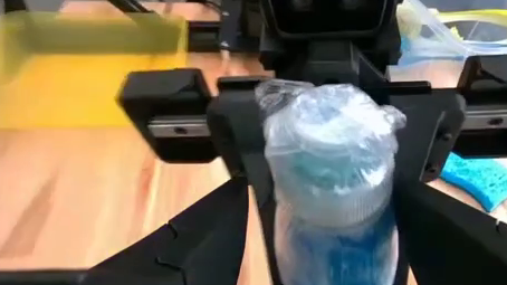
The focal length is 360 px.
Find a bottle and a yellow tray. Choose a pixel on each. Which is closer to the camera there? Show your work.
Bottle: at (331, 149), depth ~ 9.0 cm
Yellow tray: at (37, 77), depth ~ 50.5 cm
Comparison: 9.0 < 50.5
Answer: bottle
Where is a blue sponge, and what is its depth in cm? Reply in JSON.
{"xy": [481, 177], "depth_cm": 41.7}
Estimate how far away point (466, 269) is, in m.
0.070
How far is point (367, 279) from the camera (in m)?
0.101
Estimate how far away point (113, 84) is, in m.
0.511
